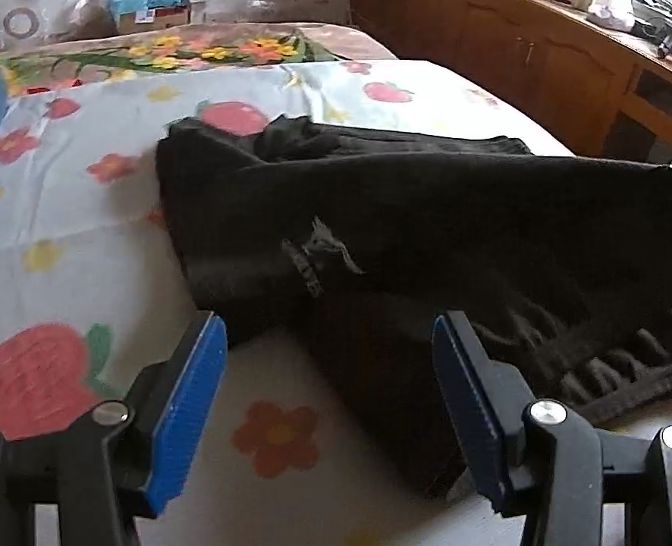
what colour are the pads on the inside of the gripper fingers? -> blue
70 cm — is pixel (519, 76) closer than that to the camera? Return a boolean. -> False
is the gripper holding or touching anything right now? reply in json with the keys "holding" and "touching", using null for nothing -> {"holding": null, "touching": null}
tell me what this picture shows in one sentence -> a two-fingered gripper is open in front of a dark piece of clothing lying on a white cloth printed with fruit and flowers, with wooden cabinets in the background.
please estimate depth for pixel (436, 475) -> About 15.9 cm.
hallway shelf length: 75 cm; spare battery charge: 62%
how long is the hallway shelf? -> the hallway shelf is 75 cm long.
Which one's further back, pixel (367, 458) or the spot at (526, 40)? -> The spot at (526, 40).
